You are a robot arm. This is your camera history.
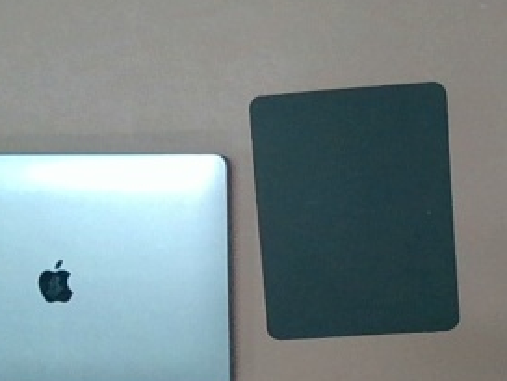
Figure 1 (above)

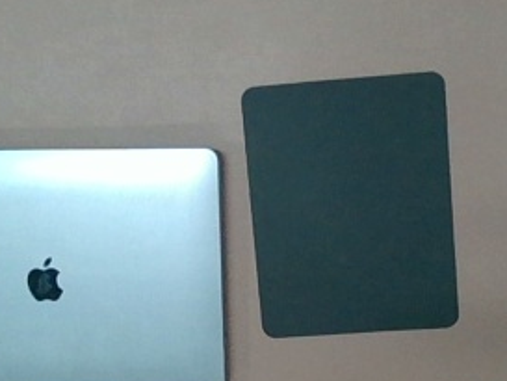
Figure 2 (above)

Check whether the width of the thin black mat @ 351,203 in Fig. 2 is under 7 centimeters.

no

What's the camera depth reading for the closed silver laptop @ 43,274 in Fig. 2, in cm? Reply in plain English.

Looks like 60 centimeters.

